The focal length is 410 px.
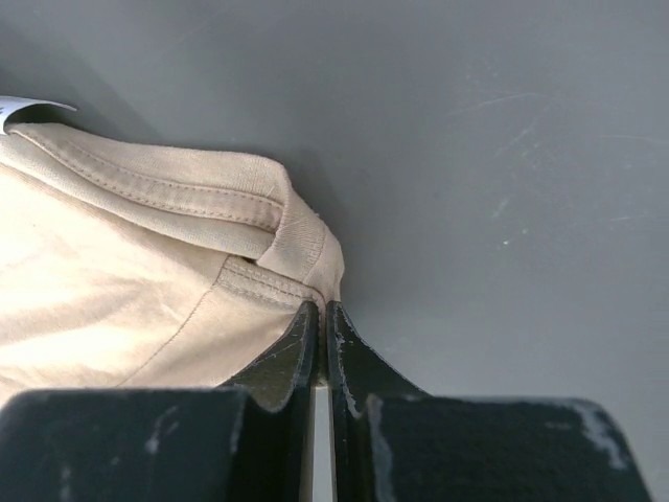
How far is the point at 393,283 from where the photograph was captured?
5.76 inches

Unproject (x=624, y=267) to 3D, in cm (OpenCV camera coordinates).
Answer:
(9.3, 0.4, 13.0)

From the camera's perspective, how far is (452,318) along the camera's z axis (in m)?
0.15

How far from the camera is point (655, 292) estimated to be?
13.1 centimetres

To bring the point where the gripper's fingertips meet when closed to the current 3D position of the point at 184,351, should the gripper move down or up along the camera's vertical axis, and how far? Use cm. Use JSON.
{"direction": "down", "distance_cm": 1.9}

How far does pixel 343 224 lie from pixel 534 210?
62 millimetres

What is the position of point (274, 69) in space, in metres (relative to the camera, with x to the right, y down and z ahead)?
(-0.019, -0.059, 0.129)

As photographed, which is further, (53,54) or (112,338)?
(112,338)

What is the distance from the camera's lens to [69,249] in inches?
6.07

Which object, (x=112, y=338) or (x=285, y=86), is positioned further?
(x=112, y=338)

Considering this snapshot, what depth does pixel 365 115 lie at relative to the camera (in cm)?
12.9

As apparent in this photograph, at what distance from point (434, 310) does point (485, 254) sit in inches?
1.05

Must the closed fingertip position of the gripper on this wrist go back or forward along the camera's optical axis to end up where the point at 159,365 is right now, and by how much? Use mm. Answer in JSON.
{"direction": "forward", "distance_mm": 20}

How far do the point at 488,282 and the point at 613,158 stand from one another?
0.05 m

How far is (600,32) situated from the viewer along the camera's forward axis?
11.1cm

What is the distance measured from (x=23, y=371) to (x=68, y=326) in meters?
0.04

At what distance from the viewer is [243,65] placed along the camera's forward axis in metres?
0.13

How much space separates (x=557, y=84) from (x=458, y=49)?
0.099 feet

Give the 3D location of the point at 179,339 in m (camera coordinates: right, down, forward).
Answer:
(-0.062, 0.034, 0.162)

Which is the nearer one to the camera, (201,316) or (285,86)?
(285,86)

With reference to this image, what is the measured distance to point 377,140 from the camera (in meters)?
0.13

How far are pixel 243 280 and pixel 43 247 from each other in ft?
0.26

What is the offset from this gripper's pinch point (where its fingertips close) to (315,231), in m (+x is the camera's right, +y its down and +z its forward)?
(-0.003, -0.028, -0.007)

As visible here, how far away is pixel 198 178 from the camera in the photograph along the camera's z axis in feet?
0.48

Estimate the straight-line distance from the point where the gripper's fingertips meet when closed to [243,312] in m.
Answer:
0.03
